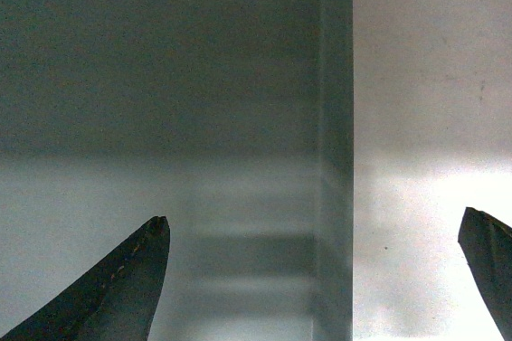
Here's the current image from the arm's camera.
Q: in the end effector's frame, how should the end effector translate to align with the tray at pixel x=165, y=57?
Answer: Left 51 millimetres / up 32 millimetres.
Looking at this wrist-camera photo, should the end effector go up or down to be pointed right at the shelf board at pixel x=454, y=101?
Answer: Up.
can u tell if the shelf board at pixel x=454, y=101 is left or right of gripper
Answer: Right.
